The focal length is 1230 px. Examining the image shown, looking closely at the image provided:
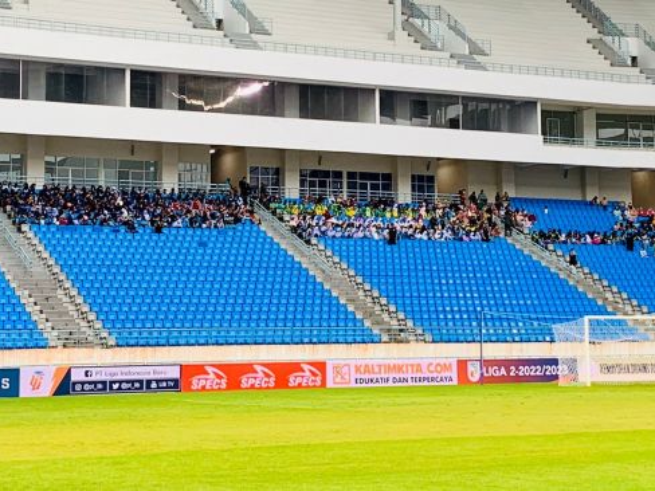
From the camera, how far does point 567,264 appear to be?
52881 mm

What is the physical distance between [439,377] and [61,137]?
22.7m

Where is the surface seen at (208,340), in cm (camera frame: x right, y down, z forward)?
(-377, 301, 3934)

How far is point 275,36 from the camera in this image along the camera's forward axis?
56529 mm

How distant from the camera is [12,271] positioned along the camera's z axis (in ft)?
139

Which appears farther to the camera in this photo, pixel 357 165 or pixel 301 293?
pixel 357 165

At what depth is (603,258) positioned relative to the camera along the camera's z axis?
54451 mm

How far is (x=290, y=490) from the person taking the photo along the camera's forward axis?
496 inches

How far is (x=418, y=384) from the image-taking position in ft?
125

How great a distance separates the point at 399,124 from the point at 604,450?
1626 inches

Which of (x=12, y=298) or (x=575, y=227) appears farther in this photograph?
(x=575, y=227)

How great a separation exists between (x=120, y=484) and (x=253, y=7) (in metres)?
46.8

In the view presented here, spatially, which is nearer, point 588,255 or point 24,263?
point 24,263

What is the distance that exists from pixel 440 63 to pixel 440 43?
212 cm

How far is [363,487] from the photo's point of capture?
1268 centimetres

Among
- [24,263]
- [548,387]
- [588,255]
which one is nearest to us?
[548,387]

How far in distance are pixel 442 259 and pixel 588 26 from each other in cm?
2127

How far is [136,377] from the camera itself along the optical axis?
34.5m

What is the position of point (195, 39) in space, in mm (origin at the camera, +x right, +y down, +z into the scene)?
(-5756, -8976, 53938)

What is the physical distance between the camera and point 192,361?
36.4 meters

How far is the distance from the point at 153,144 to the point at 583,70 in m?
22.1

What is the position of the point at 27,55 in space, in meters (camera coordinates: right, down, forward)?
(-11.73, -7.43, 48.61)

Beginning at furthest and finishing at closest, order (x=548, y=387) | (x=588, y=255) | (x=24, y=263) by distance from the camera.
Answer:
(x=588, y=255) > (x=24, y=263) > (x=548, y=387)
